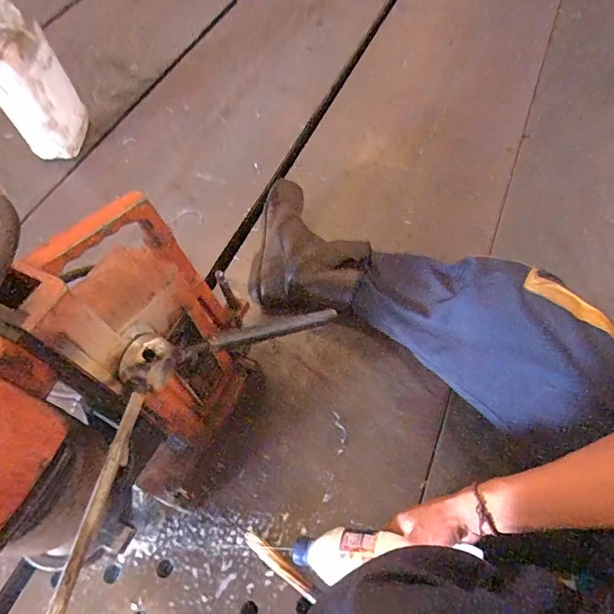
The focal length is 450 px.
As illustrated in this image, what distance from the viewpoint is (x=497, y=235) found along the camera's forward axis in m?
0.931

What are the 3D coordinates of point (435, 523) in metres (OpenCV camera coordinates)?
(0.144, 0.239, 0.487)

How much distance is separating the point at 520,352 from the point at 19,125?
114.5 cm

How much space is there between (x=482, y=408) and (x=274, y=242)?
0.476 meters

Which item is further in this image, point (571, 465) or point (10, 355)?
point (571, 465)

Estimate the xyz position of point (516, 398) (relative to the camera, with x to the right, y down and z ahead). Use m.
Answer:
(0.272, 0.119, 0.562)

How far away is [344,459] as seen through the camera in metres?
0.719

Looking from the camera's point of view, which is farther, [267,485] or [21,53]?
[21,53]

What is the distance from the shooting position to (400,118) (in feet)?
3.613

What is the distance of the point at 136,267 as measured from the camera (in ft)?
1.620

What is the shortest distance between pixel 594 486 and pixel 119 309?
50.2 cm

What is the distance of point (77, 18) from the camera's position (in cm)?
121.5

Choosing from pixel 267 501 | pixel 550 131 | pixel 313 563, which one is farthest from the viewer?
pixel 550 131

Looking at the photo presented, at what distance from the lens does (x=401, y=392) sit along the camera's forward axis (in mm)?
762

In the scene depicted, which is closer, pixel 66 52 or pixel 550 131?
pixel 550 131

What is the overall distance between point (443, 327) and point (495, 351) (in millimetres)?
84

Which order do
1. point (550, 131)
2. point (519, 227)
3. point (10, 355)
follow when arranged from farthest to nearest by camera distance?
point (550, 131), point (519, 227), point (10, 355)

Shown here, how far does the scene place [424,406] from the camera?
73.9cm

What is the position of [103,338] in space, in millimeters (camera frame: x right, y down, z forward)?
(-183, 29, 416)

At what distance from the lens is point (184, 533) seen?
0.683 meters

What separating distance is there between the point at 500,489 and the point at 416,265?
0.339 meters

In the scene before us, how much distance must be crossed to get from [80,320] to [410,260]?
47.5cm

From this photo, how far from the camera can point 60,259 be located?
397 mm
